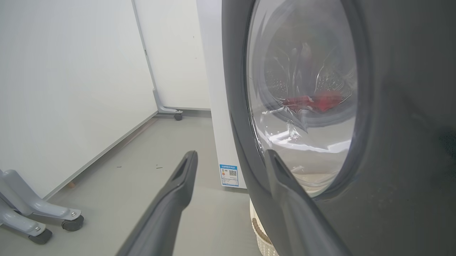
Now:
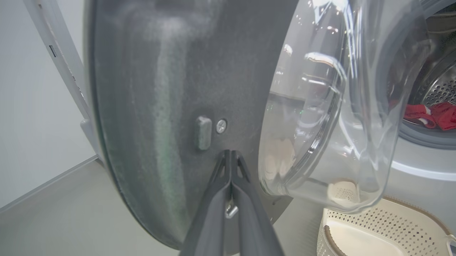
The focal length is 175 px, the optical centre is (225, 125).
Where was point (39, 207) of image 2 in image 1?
out of view
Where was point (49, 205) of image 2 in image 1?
out of view
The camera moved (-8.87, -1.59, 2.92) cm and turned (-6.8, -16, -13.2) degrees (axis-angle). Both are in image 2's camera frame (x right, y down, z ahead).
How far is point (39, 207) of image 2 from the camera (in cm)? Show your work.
Match in image 1: out of view, so can't triangulate
Depth by eye ≈ 56.6 cm
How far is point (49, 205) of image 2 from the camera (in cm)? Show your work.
Match in image 1: out of view, so can't triangulate
Depth by eye ≈ 57.2 cm
